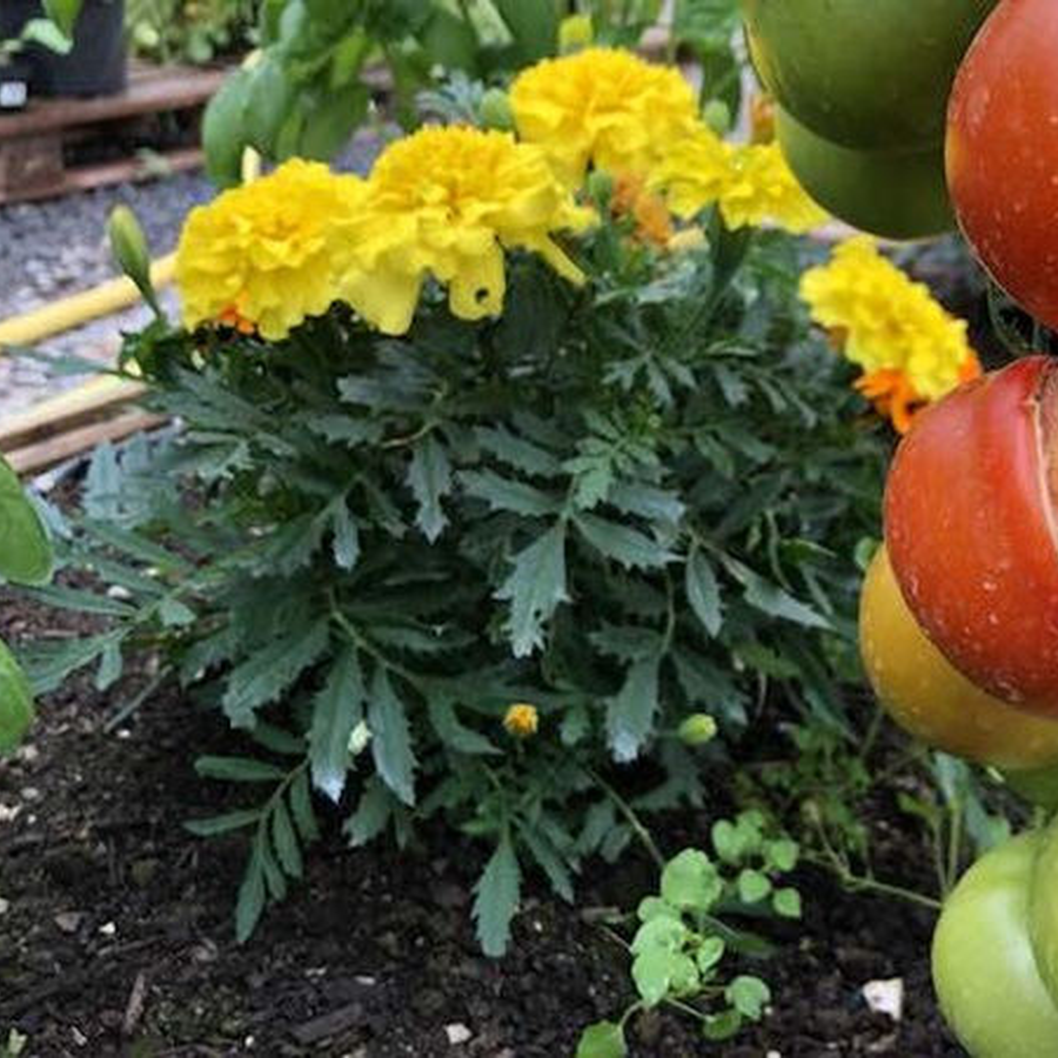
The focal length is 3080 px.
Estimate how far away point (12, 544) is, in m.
0.681
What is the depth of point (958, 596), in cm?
52.0
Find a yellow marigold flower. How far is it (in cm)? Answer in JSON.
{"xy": [454, 224], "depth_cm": 83.5}
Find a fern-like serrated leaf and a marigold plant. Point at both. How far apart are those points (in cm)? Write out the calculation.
Fern-like serrated leaf: pixel (335, 725), depth ≈ 84.4 cm
Marigold plant: pixel (487, 490), depth ≈ 83.8 cm
Offset in the image plane ≈ 7.7 cm
Depth offset = 84.4 − 83.8 = 0.6 cm
Straight-line distance = √(offset in the image plane² + depth offset²) = √(7.7² + 0.6²) = 7.7 cm
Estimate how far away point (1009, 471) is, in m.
0.517
